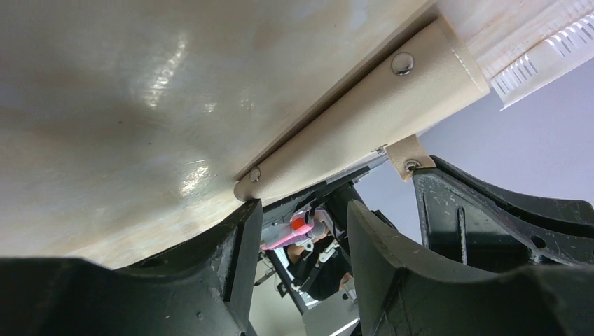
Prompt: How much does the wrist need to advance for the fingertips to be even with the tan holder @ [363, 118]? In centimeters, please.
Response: 0.9 centimeters

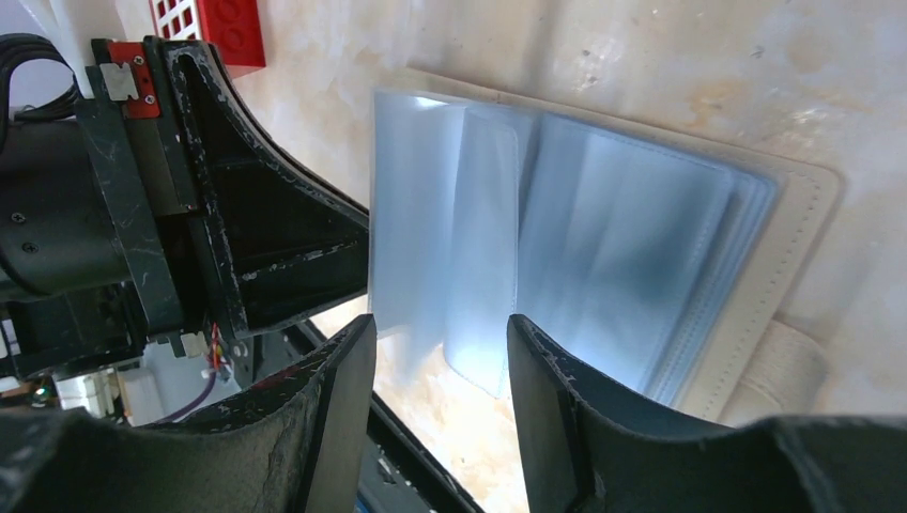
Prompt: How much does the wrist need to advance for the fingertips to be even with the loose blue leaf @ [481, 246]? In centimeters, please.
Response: 2.2 centimeters

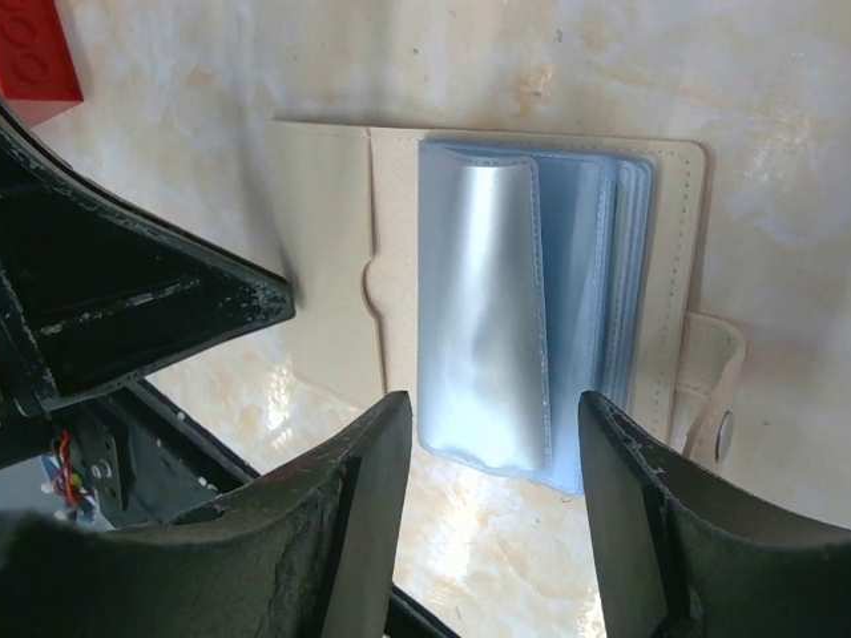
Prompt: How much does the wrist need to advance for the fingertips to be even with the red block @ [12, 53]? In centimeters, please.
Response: 18.4 centimeters

